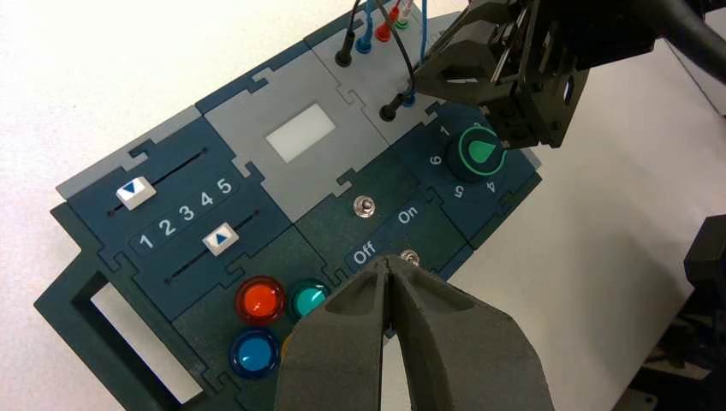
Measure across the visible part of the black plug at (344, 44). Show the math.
True size ≈ 2.6 cm
Opposite edges: (341, 66), (347, 32)
Size in the image = sqrt((347 - 341)^2 + (66 - 32)^2) = 35 px
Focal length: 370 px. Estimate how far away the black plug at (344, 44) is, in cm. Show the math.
Distance = focal length * true size / size in the image = 370 * 2.6 / 35 = 27.5 cm
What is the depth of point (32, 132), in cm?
30.2
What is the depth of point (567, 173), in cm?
45.3
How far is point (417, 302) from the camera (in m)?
0.10
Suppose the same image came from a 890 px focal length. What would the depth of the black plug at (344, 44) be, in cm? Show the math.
Distance = focal length * true size / size in the image = 890 * 2.6 / 35 = 66.1 cm
